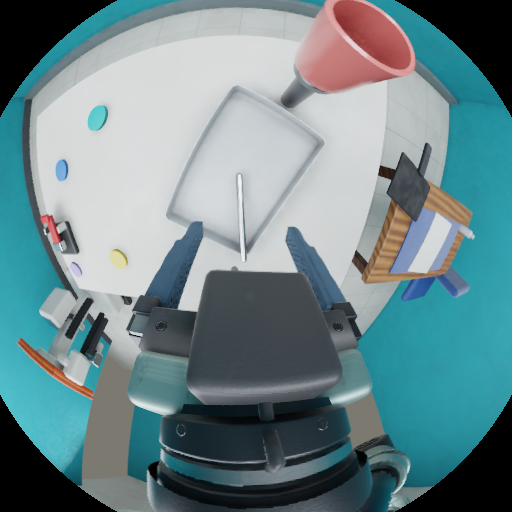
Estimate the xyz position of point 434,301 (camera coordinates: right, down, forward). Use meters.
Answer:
(2.099, 0.535, 1.243)

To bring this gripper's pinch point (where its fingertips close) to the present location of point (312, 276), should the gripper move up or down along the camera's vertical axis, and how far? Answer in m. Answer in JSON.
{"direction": "down", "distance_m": 0.037}

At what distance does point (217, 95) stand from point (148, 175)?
16.1cm

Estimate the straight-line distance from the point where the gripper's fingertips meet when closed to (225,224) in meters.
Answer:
0.124

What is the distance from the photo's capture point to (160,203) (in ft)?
0.827

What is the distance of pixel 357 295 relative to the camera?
1895 millimetres

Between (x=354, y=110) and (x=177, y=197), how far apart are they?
0.322 meters

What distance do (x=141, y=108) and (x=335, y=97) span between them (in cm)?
29.8

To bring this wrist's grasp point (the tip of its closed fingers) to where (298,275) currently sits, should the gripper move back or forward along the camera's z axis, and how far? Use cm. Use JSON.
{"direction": "back", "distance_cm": 11.5}

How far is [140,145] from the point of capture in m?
0.193

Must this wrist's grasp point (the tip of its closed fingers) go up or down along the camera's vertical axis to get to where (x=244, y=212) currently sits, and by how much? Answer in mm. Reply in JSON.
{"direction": "up", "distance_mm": 45}

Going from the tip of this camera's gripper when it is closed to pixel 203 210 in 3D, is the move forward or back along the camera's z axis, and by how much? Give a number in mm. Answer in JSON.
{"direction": "forward", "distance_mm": 98}

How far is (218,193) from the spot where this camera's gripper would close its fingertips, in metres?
0.120

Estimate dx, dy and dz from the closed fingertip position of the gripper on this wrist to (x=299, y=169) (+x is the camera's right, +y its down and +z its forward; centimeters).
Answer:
(7.5, -10.5, 6.8)

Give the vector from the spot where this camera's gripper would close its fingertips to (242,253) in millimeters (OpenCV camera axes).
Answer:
(-11, 20, 108)

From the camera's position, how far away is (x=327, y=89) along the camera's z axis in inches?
3.21

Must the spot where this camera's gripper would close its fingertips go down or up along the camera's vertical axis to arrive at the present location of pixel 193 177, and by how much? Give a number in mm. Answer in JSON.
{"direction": "up", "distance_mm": 93}

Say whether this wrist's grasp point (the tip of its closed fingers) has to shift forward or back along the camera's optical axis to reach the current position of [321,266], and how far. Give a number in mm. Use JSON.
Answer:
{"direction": "back", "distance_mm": 54}

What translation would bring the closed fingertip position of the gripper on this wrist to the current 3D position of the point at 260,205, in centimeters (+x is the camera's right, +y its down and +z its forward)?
(1.7, -5.5, 10.1)

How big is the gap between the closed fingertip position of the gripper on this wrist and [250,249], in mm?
115
